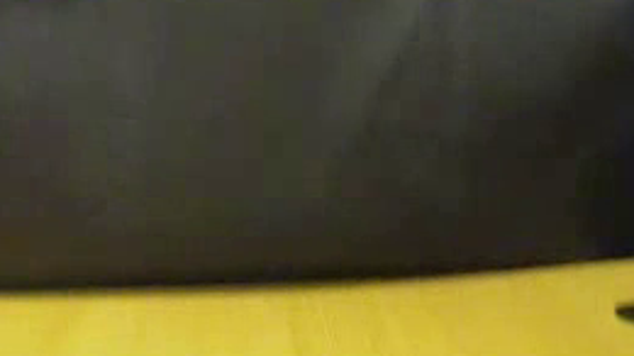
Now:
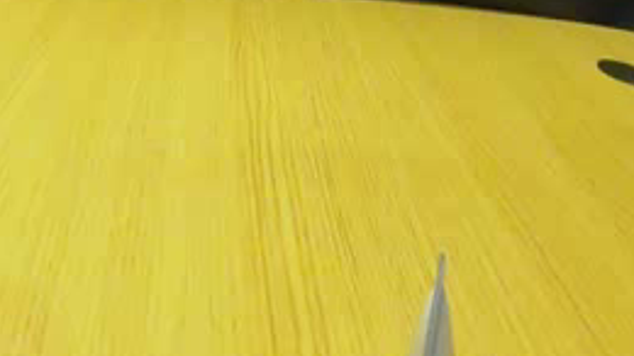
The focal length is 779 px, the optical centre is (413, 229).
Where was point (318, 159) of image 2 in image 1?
out of view
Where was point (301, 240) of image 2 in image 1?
out of view
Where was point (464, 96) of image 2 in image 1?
out of view
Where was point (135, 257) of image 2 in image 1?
out of view
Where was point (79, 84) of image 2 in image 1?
out of view
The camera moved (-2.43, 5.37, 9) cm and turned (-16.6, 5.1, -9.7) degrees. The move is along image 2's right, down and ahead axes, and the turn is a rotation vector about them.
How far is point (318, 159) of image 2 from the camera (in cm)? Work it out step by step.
Match in image 1: out of view, so can't triangulate
Estimated depth ≈ 36.2 cm
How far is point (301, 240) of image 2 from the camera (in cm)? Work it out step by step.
Match in image 1: out of view, so can't triangulate
Estimated depth ≈ 29.9 cm
